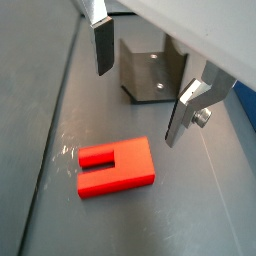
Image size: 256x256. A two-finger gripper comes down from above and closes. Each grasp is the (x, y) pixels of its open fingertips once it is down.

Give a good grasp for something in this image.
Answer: [[113, 209], [117, 137]]

